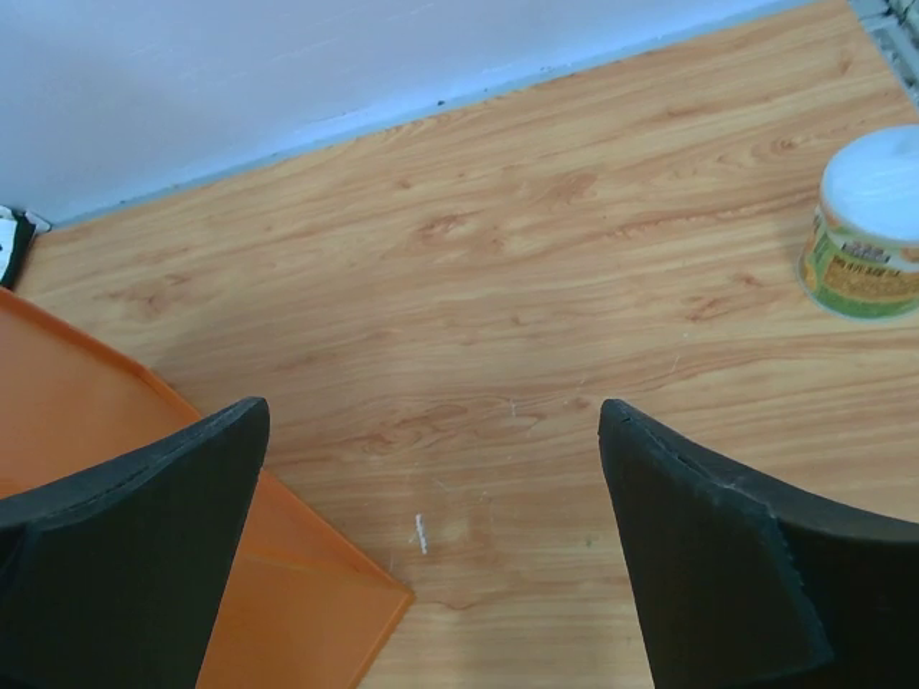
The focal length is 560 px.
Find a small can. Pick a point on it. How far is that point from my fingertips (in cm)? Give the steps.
Where the fingertips would meet: at (431, 414), depth ≈ 14.9 cm
Small can: at (859, 259), depth ≈ 30.1 cm
Forward = object depth − fingertip depth = 30.1 − 14.9 = 15.2 cm
Right of the fingertips ≈ 22.7 cm
Down from the fingertips ≈ -6.4 cm
Total distance = √(forward² + right² + down²) = √(15.2² + 22.7² + (-6.4)²) = 28.1 cm
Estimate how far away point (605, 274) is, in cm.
41.3
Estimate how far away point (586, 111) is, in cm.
49.9
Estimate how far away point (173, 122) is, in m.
0.607
